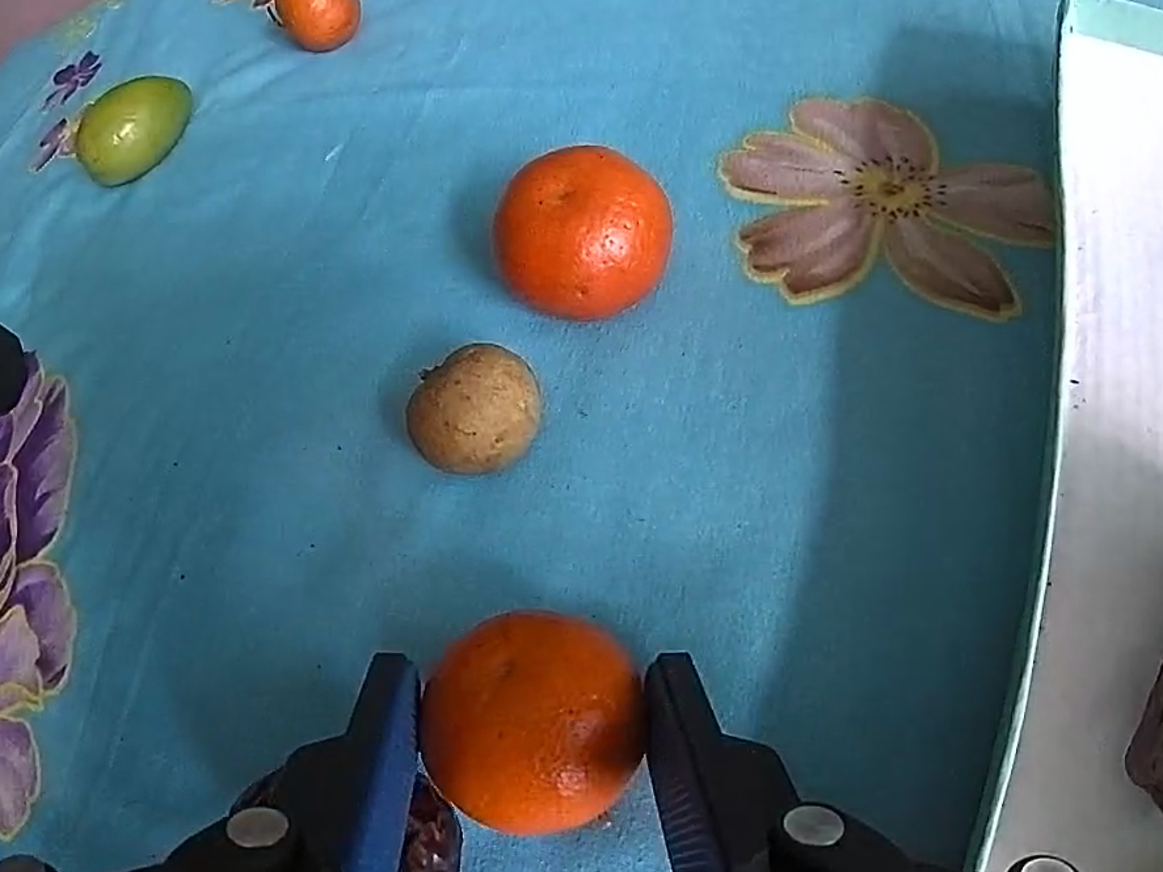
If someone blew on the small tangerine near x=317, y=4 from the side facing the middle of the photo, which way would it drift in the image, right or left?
Left.
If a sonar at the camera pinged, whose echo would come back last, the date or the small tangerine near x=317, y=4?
The small tangerine.
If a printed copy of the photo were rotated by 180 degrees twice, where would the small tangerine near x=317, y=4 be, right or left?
Left.
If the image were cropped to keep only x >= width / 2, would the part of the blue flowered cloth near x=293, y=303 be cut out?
Yes.
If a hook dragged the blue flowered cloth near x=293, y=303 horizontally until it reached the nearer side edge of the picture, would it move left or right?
Left.
